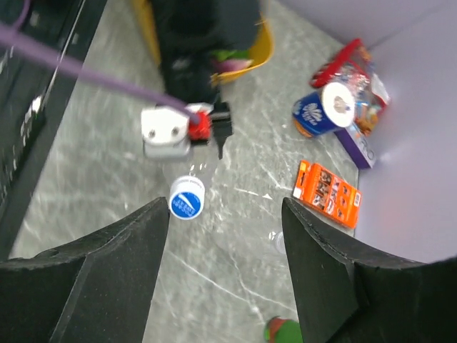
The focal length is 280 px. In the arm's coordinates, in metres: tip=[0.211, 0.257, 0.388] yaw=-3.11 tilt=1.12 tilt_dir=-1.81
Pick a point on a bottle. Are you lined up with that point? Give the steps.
Bottle: pixel (189, 176)
Where the gripper would land if lowered straight down: (124, 213)
Gap right in the image ≈ 0.017 m
Gap up in the image ≈ 0.029 m
Image right, in the arm's axes = (cos(yaw), sin(yaw)) = (cos(-3.11), sin(-3.11)) = (-1.000, -0.032)
Image up, in the arm's axes = (-sin(yaw), cos(yaw)) = (0.032, -1.000)
Move = gap right × image right + gap up × image up = 0.017 × (-1.000, -0.032) + 0.029 × (0.032, -1.000) = (-0.016, -0.030) m
Goal = tip + move = (0.211, 0.257) + (-0.016, -0.030) = (0.195, 0.227) m
Distance to move = √((-0.016)² + (-0.030)²) = 0.034 m
Lined up (within 0.02 m)? 0.034 ≥ 0.02, so no
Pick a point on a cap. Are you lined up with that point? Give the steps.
Cap: pixel (186, 201)
Where the gripper would land if lowered straight down: (124, 213)
Gap right in the image ≈ 0.012 m
Gap up in the image ≈ 0.007 m
Image right, in the arm's axes = (cos(yaw), sin(yaw)) = (cos(-3.11), sin(-3.11)) = (-1.000, -0.032)
Image up, in the arm's axes = (-sin(yaw), cos(yaw)) = (0.032, -1.000)
Move = gap right × image right + gap up × image up = 0.012 × (-1.000, -0.032) + 0.007 × (0.032, -1.000) = (-0.012, -0.007) m
Goal = tip + move = (0.211, 0.257) + (-0.012, -0.007) = (0.199, 0.250) m
Distance to move = √((-0.012)² + (-0.007)²) = 0.014 m
Lined up (within 0.02 m)? 0.014 < 0.02, so yes
